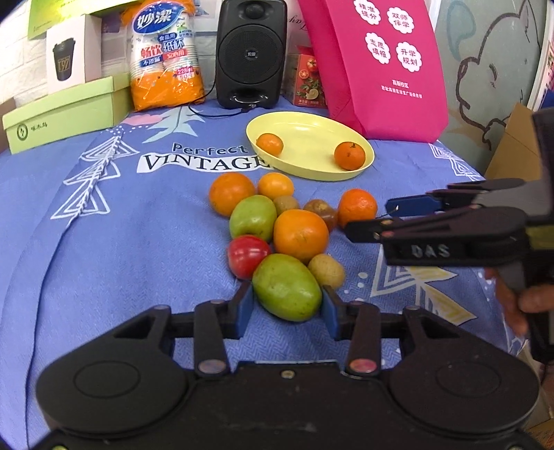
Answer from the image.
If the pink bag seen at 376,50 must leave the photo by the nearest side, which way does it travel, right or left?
right
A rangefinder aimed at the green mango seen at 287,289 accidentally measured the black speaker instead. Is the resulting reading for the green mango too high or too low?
too high
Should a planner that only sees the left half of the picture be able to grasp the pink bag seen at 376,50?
no
